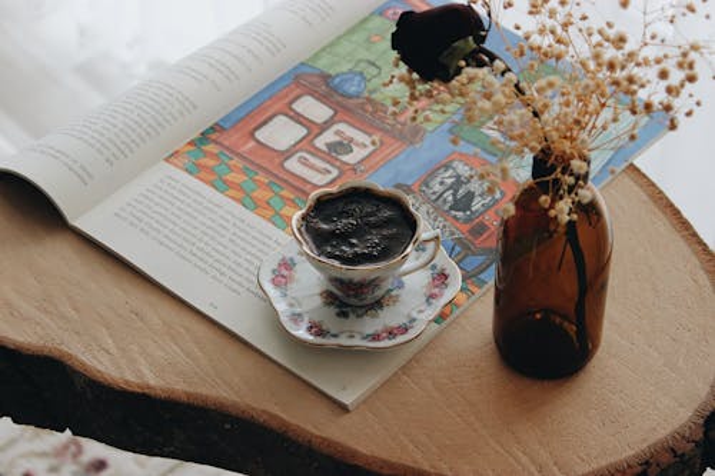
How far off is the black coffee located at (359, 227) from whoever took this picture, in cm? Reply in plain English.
In this image, the depth of the black coffee located at (359, 227) is roughly 93.0 centimetres.
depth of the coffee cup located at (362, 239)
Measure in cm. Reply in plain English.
The distance between the lens and the coffee cup located at (362, 239) is 92.5 centimetres.
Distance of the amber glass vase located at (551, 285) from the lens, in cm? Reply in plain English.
The distance from the camera to the amber glass vase located at (551, 285) is 89.6 centimetres.
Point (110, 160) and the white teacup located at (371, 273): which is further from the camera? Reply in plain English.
Between point (110, 160) and the white teacup located at (371, 273), the one lying at greater depth is point (110, 160).
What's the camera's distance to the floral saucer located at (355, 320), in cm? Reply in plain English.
Seen from the camera, the floral saucer located at (355, 320) lies at a depth of 94.7 centimetres.
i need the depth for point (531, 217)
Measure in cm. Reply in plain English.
Point (531, 217) is at a depth of 86.6 centimetres.
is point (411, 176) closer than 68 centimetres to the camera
no
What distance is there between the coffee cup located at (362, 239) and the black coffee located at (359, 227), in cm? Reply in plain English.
The vector from the coffee cup located at (362, 239) to the black coffee located at (359, 227) has a length of 0.8 centimetres.
